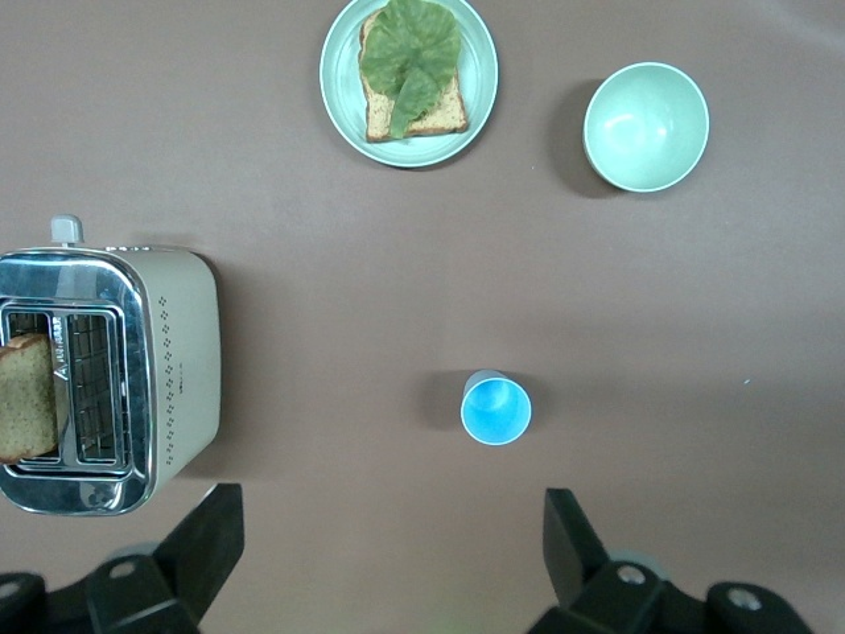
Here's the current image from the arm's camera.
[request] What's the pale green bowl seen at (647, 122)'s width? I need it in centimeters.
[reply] 13.2 centimeters.
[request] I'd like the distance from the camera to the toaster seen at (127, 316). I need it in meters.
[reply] 0.448 meters.
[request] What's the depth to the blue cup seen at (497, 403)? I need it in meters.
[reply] 0.633 meters.
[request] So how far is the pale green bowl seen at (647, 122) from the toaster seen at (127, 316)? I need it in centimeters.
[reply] 58.3 centimeters.
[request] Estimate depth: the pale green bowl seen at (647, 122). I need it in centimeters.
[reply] 58.7 centimeters.
